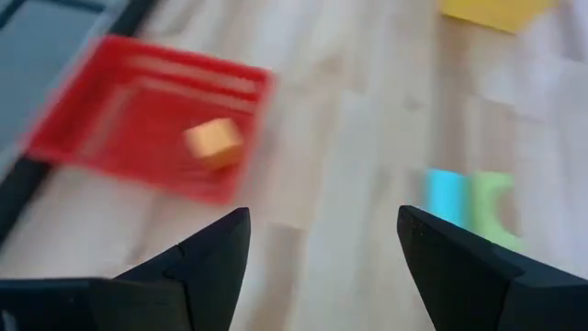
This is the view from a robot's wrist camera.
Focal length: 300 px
The forward distance from the fingertips along the tool axis to the light blue block near (446,182) is 13.4 centimetres.
The orange block near (213,138) lies ahead of the gripper tips, along the gripper axis, by 13.7 centimetres.
The off-center distance of the orange block near (213,138) from the gripper centerline is 7.8 centimetres left.
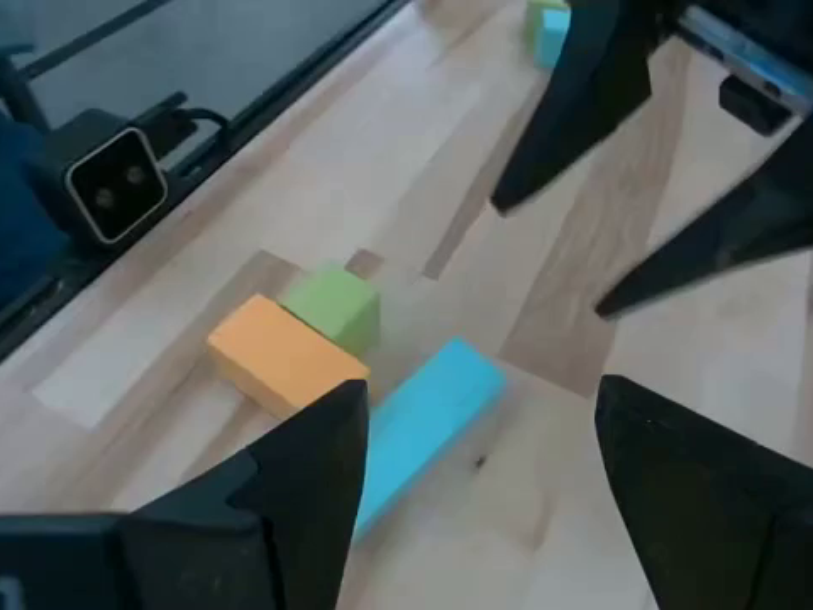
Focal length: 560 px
The forward distance from the fingertips along the tool axis to the orange block near (280,361) is 9.5 centimetres.
The green cube near (332,299) lies ahead of the gripper tips, along the gripper axis, by 12.1 centimetres.
The off-center distance of the green cube near (332,299) from the gripper centerline is 5.1 centimetres left.
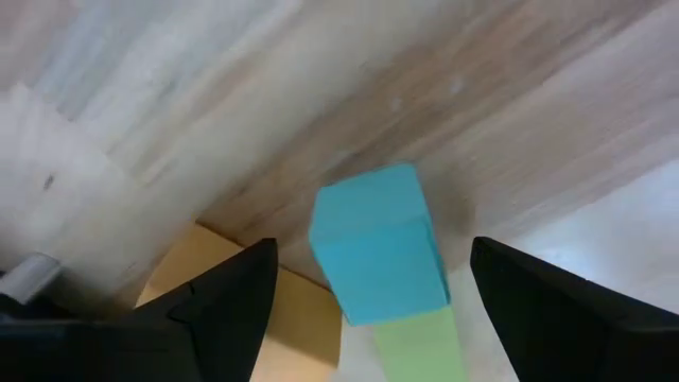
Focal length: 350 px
The forward distance from the fingertips along the tool axis to the green block near (418,343) is 1.5 centimetres.
The off-center distance of the green block near (418,343) from the gripper centerline is 2.1 centimetres right.
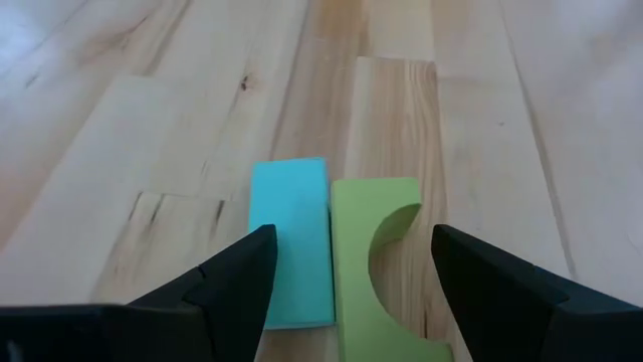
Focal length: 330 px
The off-center distance of the light green notched wooden block from the gripper centerline is 0.6 centimetres right.
